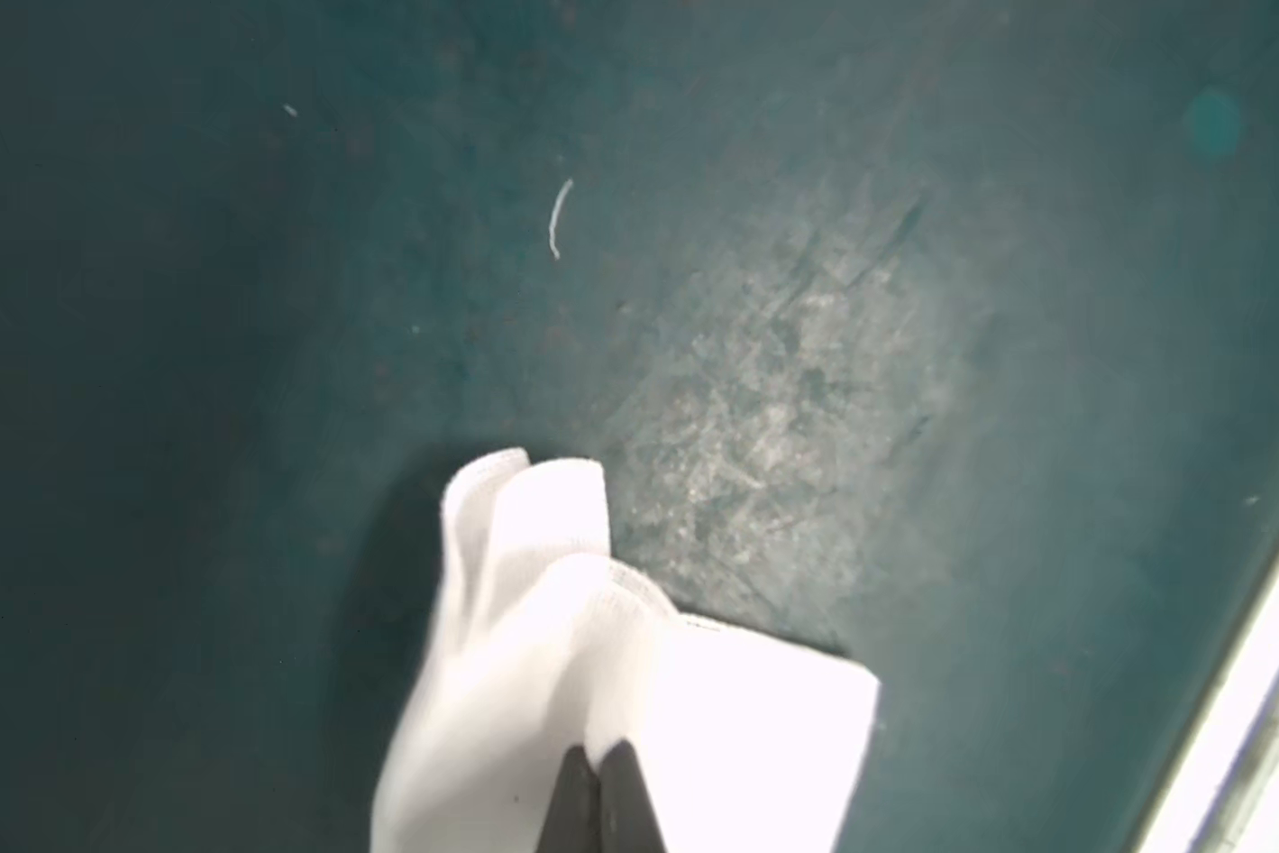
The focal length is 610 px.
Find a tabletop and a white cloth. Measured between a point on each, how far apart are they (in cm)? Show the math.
Tabletop: at (115, 297), depth ≈ 8.6 cm
White cloth: at (580, 655), depth ≈ 9.9 cm
Difference across the image ≈ 8.4 cm
Depth difference = 9.9 − 8.6 = 1.3 cm
Total distance = √(difference across the image² + depth difference²) = √(8.4² + 1.3²) = 8.5 cm
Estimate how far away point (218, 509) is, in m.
0.091
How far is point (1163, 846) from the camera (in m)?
0.121
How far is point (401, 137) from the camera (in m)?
0.089
